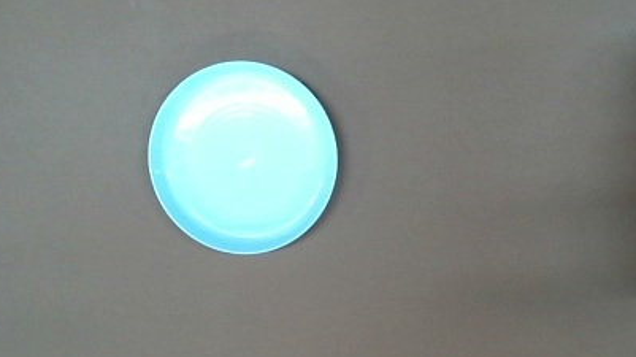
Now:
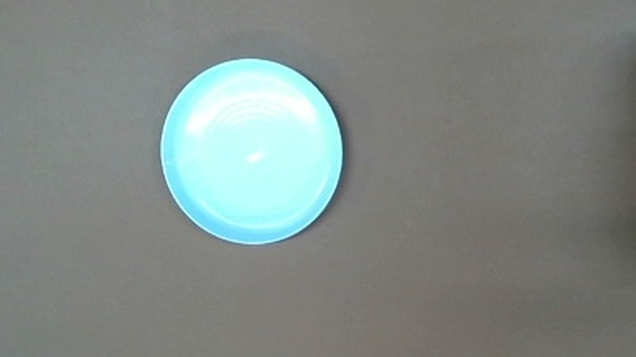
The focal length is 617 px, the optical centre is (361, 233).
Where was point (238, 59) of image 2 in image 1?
[228, 61]
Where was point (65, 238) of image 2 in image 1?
[51, 248]
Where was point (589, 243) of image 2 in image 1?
[594, 251]
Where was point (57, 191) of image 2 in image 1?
[42, 199]
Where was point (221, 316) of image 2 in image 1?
[213, 327]
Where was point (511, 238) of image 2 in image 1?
[514, 246]
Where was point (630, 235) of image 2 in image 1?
out of view
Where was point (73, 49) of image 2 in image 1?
[56, 52]
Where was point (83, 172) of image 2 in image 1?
[68, 179]
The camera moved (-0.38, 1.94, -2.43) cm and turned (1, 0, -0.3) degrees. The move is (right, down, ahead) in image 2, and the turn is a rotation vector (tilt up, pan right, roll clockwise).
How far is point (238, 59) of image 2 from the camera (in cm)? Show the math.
Match in image 1: (228, 61)
Lens distortion: small
Corrected for the turn = (228, 61) rotated by (-1, 0, 0.3) degrees = (229, 72)
Disparity in y = 72 - 59 = 13 px
Pixels from centre = 72 - 233 = -161 px
Depth = (focal length * move down - pixels from centre * move ahead) / disparity = (617 * 1.94 - (-161) * (-2.43)) / 13 = (1196.98 - 391.23) / 13 = 805.75 / 13 = 62.0 cm
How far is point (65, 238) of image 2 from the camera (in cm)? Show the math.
Match in image 1: (51, 248)
Lens distortion: small
Corrected for the turn = (51, 248) rotated by (-1, 0, 0.3) degrees = (51, 257)
Disparity in y = 257 - 238 = 19 px
Pixels from centre = 257 - 233 = 24 px
Depth = (focal length * move down - pixels from centre * move ahead) / disparity = (617 * 1.94 - 24 * (-2.43)) / 19 = (1196.98 - (-58.32)) / 19 = 1255.3 / 19 = 66.1 cm
